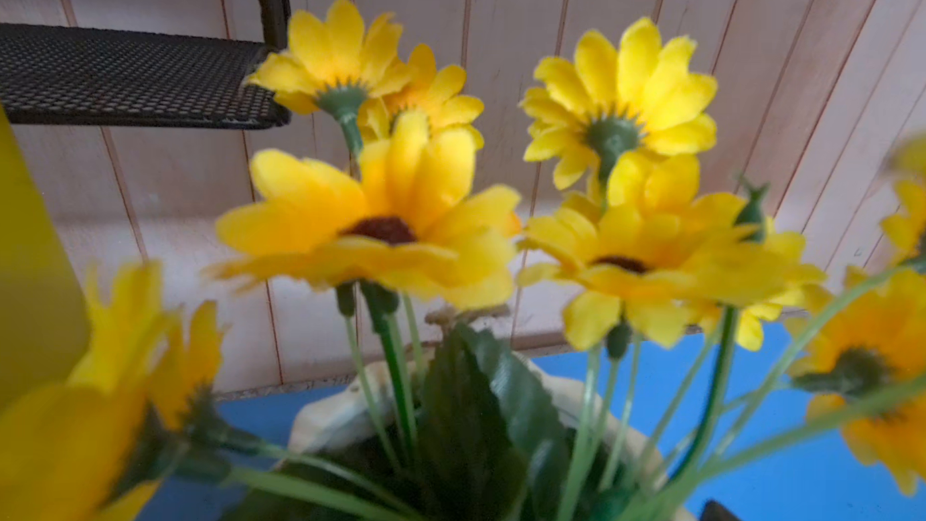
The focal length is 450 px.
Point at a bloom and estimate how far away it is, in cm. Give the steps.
Position in the image: (659, 100)
Edges: (534, 121), (704, 75)
Size in the image = √((704 − 534)² + (121 − 75)²) = 176 px
Physical size ≈ 5.0 cm
Depth = focal length × physical size ÷ size in the image = 450 × 5.0 ÷ 176 = 12.8 cm
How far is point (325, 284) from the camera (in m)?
0.070
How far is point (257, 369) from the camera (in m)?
0.365
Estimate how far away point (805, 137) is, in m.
0.416
